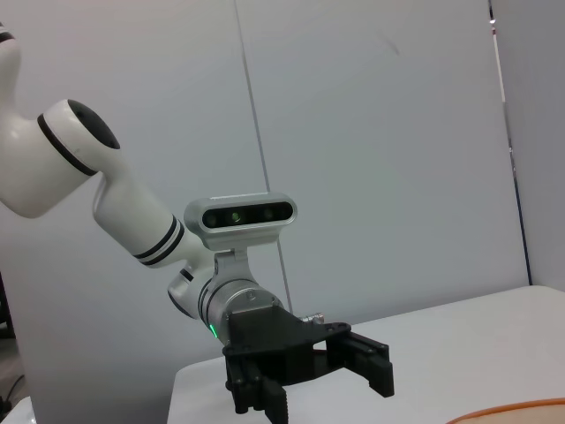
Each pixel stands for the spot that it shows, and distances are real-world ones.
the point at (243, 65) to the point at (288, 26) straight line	92 millimeters.
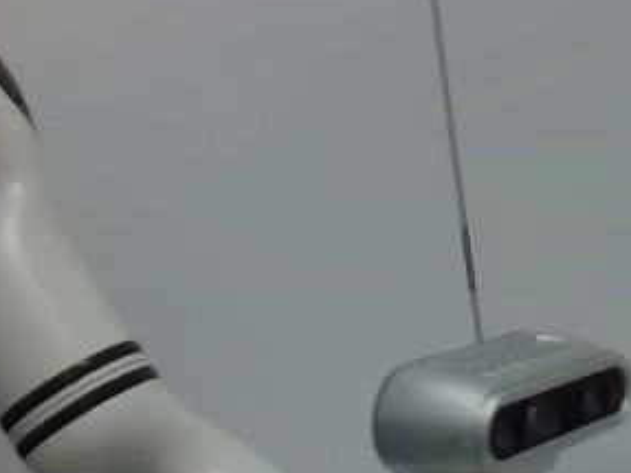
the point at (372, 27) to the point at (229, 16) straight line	90 millimeters.
